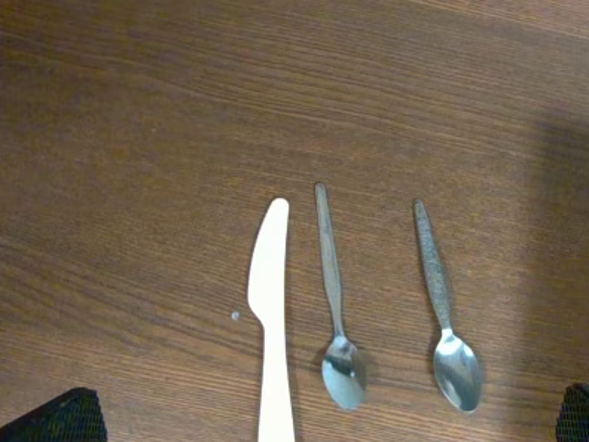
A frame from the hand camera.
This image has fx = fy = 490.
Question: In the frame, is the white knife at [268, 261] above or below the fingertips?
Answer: above

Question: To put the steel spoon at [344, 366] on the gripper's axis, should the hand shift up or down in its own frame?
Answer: down

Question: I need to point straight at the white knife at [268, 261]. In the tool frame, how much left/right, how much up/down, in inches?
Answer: left: 1.7 and down: 2.9

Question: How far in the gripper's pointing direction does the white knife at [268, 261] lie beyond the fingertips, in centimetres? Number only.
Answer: 20.0

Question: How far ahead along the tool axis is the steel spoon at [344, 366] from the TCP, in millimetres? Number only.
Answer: 162

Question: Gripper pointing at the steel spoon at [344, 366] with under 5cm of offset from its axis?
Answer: no

